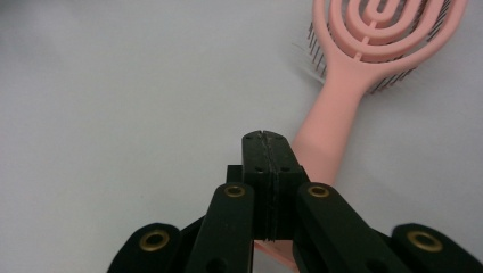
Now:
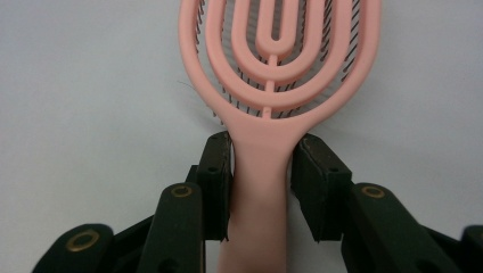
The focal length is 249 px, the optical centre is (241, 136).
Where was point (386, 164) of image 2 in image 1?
[456, 129]
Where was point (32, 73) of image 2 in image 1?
[193, 23]
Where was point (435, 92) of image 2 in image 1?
out of view
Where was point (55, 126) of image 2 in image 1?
[200, 56]
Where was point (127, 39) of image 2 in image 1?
[265, 15]
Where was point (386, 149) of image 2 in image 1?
[458, 119]
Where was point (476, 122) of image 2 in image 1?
out of view
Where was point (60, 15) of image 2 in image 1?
out of view
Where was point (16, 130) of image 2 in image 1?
[173, 53]
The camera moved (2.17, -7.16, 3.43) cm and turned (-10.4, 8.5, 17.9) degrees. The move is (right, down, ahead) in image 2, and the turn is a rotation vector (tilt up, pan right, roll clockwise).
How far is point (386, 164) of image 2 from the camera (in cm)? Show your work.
Match in image 1: (456, 129)
Lens distortion: small
Corrected for the turn = (456, 129) rotated by (10.4, -8.5, -17.9) degrees = (388, 30)
Parallax in y = 30 − 164 = -134 px
Pixels from centre = 30 − 136 = -106 px
Depth = (focal length × move down − pixels from centre × move ahead) / parallax = (249 × (-7.16) − (-106) × 3.43) / (-134) = (-1782.84 − (-363.58)) / (-134) = -1419.26 / (-134) = 10.6 cm
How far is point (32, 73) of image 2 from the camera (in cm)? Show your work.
Match in image 1: (193, 23)
Lens distortion: small
Corrected for the turn = (193, 23) rotated by (10.4, -8.5, -17.9) degrees = (100, -14)
Parallax in y = -14 − 73 = -87 px
Pixels from centre = -14 − 136 = -150 px
Depth = (focal length × move down − pixels from centre × move ahead) / parallax = (249 × (-7.16) − (-150) × 3.43) / (-87) = (-1782.84 − (-514.5)) / (-87) = -1268.34 / (-87) = 14.6 cm
